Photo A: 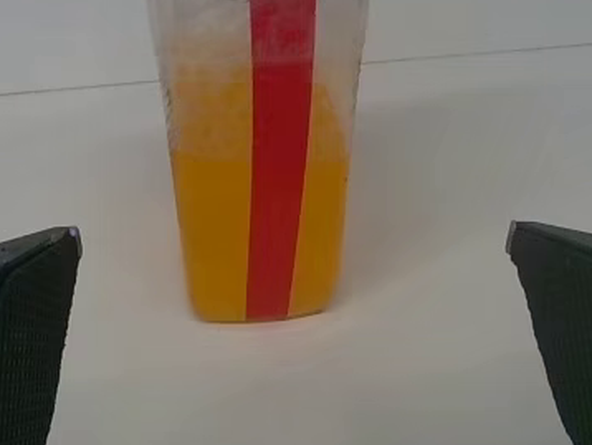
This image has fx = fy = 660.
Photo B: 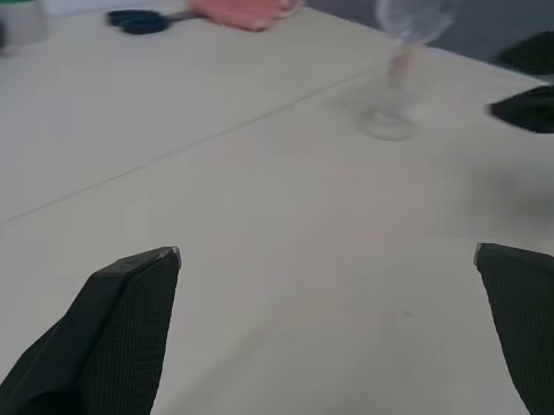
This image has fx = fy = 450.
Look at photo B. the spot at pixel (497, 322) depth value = 9.3 cm
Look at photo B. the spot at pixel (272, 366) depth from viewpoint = 21.9 cm
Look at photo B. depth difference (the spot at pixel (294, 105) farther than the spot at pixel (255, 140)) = 7.0 cm
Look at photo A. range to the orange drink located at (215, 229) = 15.1 cm
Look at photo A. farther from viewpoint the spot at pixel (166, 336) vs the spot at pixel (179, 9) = the spot at pixel (166, 336)
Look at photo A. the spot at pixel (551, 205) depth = 21.7 cm
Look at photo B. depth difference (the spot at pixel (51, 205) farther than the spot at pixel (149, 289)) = 22.6 cm
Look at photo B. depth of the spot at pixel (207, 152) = 38.3 cm
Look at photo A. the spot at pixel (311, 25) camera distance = 12.2 cm
